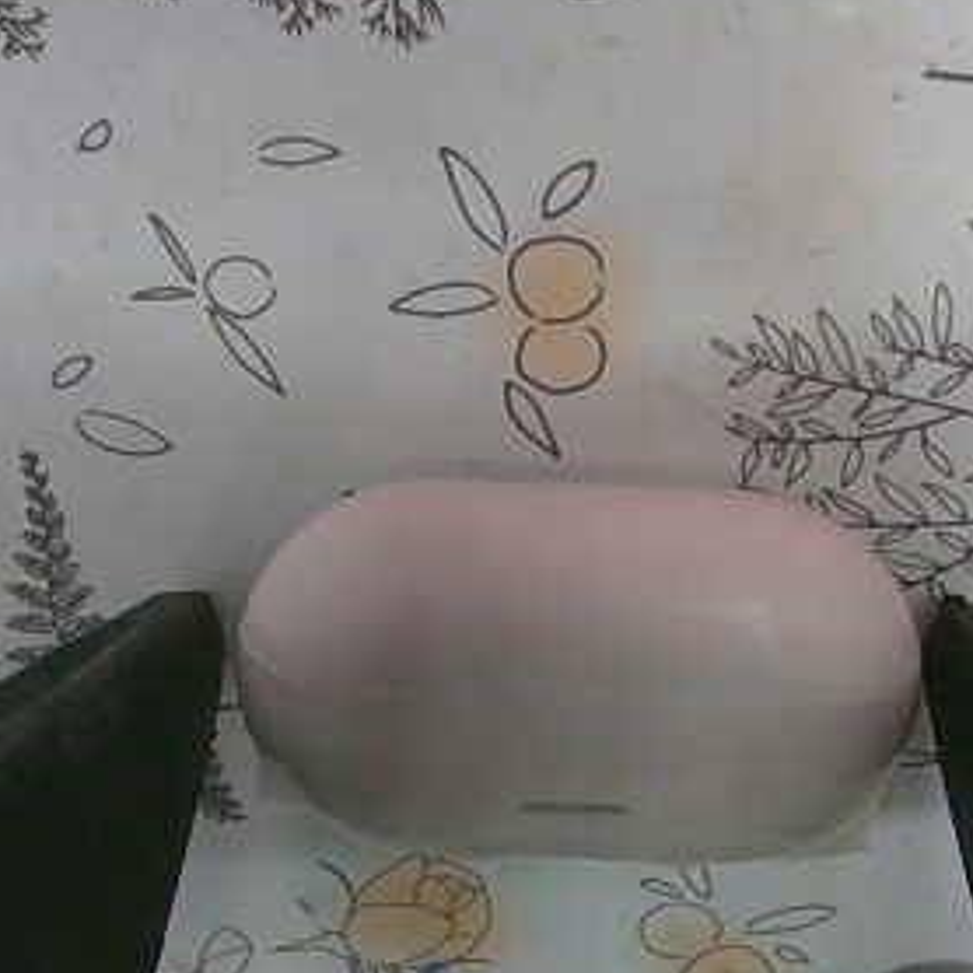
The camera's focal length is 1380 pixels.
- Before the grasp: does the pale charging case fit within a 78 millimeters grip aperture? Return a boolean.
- True
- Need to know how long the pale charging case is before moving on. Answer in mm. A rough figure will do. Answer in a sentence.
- It comes to about 66 millimeters.
